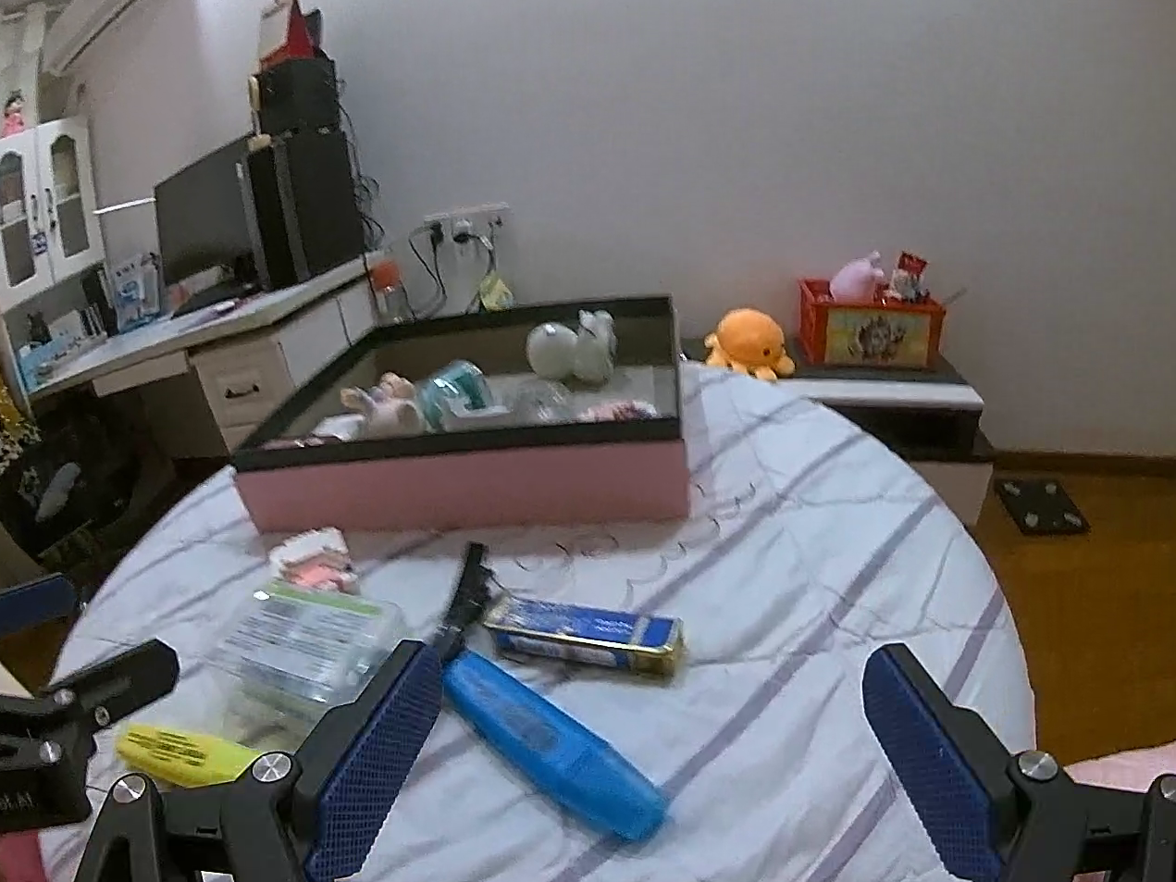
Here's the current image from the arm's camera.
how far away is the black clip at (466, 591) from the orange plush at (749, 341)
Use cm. 102 cm
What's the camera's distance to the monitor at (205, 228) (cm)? 115 cm
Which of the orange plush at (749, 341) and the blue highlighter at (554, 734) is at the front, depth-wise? The blue highlighter
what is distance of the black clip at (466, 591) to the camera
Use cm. 23 cm
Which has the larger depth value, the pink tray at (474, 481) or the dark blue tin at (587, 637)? The pink tray
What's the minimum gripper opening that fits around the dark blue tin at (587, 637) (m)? 0.02 m
